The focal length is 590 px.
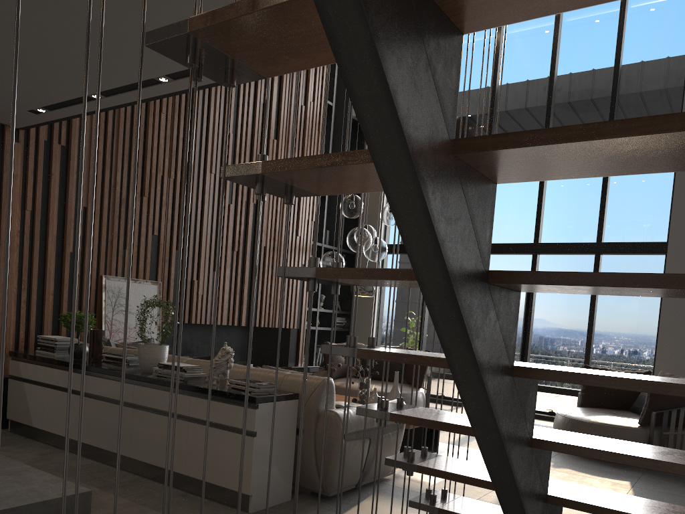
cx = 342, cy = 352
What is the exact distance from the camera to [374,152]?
101 centimetres

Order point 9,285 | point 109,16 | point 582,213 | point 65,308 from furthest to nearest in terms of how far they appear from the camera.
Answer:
point 582,213
point 65,308
point 9,285
point 109,16

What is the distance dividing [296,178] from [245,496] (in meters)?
2.51

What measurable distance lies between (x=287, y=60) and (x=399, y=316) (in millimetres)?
8684

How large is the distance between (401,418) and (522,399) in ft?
1.59

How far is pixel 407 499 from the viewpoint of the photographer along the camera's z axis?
2.31 m

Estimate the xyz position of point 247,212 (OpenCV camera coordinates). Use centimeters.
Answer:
(-123, -181, 760)

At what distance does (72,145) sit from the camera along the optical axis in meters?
5.55

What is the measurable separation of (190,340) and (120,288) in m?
1.61

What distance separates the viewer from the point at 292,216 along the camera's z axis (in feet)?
27.3

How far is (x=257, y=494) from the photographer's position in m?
3.52

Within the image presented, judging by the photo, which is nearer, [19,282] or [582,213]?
[19,282]

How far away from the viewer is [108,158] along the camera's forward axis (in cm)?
589

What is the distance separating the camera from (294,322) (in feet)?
28.2

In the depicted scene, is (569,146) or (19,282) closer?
(569,146)

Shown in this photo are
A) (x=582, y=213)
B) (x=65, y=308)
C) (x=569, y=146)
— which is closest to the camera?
(x=569, y=146)

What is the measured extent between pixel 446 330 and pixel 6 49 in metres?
3.62

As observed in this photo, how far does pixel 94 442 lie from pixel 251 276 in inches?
152

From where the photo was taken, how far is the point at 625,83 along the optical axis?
7.93 m

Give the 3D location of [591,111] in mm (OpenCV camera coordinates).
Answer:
(3476, -3360, 8169)

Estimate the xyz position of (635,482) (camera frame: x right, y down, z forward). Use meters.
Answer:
(2.51, 1.12, 5.01)

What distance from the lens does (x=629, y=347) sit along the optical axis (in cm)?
790

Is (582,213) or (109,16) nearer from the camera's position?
(109,16)
